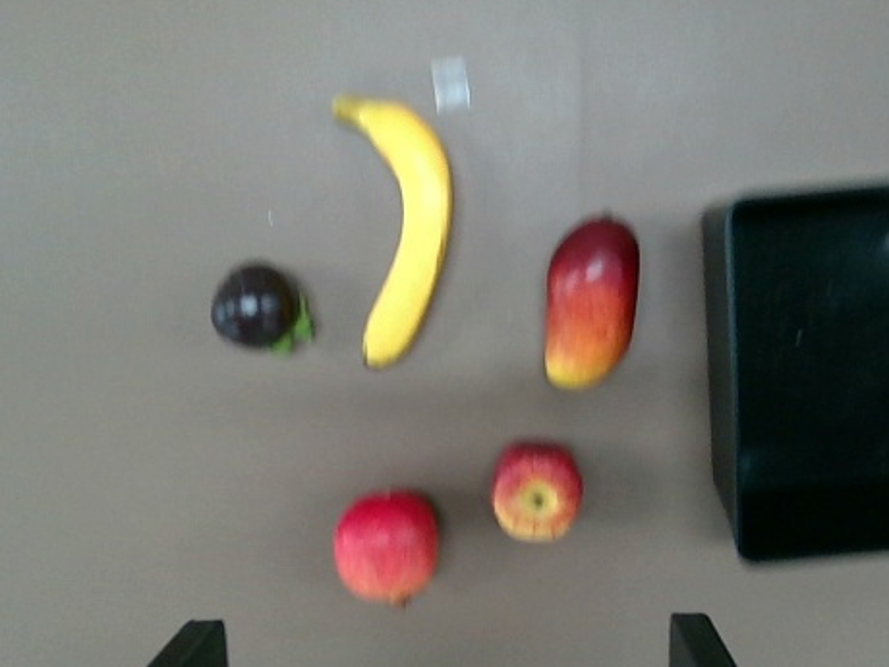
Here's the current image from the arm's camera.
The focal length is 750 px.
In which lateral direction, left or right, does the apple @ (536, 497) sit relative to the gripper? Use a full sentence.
Horizontally, the apple @ (536, 497) is offset from the gripper to the right.
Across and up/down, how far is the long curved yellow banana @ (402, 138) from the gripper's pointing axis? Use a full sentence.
The in-plane displacement from the gripper axis to the long curved yellow banana @ (402, 138) amounts to 0.057 metres to the left and 0.176 metres up.
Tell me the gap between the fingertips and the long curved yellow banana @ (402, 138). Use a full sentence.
The long curved yellow banana @ (402, 138) is located 0.406 metres from the end effector's fingertips.
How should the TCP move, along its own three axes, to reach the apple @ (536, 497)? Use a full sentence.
In the end effector's own frame, reaching the apple @ (536, 497) takes a move of 0.034 metres to the right, 0.071 metres down and 0.351 metres forward.
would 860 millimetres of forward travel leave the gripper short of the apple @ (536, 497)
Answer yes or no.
no
